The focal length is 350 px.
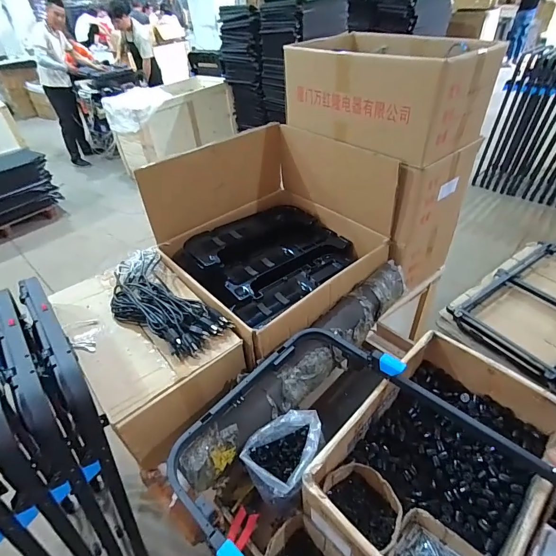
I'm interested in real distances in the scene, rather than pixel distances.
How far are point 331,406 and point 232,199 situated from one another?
76.6 centimetres

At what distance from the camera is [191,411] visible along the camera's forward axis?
0.866m

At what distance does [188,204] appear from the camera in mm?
1178

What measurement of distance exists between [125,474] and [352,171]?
1438mm

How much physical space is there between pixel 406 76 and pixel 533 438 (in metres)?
0.937

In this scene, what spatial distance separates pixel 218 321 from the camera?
35.21 inches

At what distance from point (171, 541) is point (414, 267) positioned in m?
1.391

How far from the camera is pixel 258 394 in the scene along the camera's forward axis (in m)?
0.822

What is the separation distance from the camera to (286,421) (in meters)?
0.806

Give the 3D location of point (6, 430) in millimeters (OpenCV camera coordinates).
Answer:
(-484, 272, 629)

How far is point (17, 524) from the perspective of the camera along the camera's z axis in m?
0.692

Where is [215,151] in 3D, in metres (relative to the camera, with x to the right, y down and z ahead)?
(-0.204, -0.415, 1.155)

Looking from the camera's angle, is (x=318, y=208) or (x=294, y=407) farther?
(x=318, y=208)

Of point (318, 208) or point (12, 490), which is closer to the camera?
point (12, 490)

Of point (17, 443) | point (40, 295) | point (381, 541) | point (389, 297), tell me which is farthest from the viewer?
point (389, 297)

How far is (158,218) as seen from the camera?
1134mm

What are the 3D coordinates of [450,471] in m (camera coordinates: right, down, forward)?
(0.394, 0.443, 0.805)

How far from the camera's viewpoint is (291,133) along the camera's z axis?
1.265 m

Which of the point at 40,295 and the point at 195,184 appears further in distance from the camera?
the point at 195,184

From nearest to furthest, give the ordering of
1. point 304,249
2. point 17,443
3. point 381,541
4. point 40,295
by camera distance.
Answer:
point 17,443, point 381,541, point 40,295, point 304,249

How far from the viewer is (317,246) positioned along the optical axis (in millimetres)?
1265

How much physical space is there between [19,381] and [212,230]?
71.3 cm

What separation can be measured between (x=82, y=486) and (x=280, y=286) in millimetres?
708
